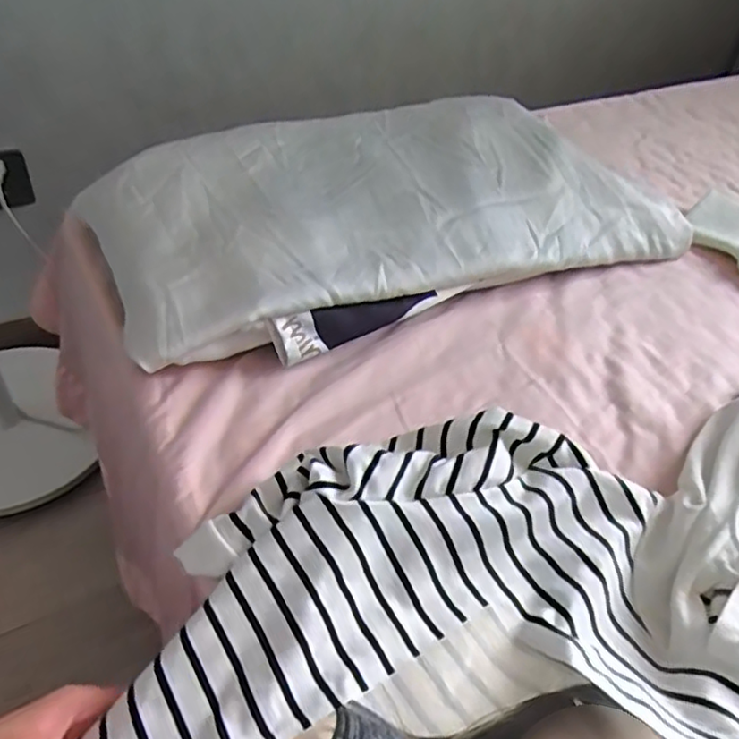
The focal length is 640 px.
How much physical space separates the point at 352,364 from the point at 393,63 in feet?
3.158

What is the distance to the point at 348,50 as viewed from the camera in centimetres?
122.8

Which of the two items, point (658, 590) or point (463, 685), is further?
point (658, 590)

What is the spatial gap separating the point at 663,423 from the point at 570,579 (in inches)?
7.64

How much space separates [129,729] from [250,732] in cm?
6.5

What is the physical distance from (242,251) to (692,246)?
51.3cm

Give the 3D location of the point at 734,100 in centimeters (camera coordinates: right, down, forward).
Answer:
(63.4, -46.6, 111.5)

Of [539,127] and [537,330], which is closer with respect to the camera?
[537,330]

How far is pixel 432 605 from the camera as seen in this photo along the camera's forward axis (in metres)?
0.391

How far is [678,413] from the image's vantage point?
553mm

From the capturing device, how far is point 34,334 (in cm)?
120.0

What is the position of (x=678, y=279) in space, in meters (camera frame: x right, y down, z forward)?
(0.331, -0.096, 0.690)

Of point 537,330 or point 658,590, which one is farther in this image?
point 537,330

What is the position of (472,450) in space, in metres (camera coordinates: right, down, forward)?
(0.072, 0.056, 0.447)

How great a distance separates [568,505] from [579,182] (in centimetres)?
40.3

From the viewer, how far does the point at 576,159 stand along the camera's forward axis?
0.713m

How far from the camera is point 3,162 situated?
100.4 cm

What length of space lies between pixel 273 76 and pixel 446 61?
36.7cm

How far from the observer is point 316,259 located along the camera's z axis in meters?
0.538

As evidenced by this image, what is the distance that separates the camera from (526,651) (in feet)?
1.245

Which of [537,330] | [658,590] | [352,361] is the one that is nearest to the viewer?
[658,590]

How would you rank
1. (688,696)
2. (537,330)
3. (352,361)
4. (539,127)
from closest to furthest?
(688,696), (352,361), (537,330), (539,127)

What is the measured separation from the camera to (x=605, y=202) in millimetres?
692
